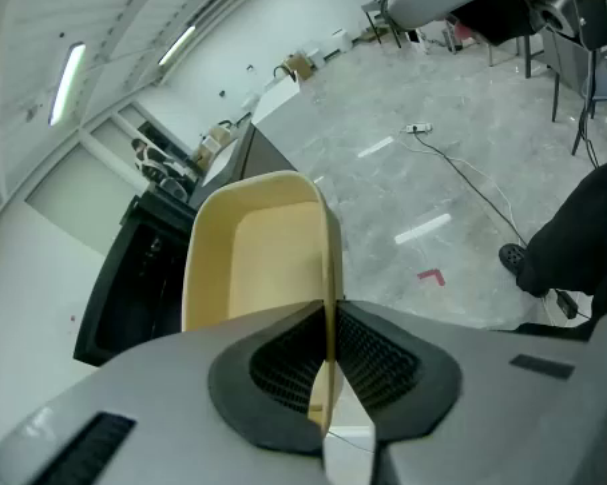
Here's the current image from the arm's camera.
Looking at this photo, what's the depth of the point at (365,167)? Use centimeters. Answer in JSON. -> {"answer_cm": 149.2}
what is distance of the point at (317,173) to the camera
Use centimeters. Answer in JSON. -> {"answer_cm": 184.9}
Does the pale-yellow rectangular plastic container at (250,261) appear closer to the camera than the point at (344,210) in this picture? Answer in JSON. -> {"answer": true}
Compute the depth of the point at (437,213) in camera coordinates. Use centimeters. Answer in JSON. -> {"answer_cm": 99.4}
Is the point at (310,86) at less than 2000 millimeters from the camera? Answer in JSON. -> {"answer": false}
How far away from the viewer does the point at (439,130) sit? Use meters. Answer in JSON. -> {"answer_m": 1.172}
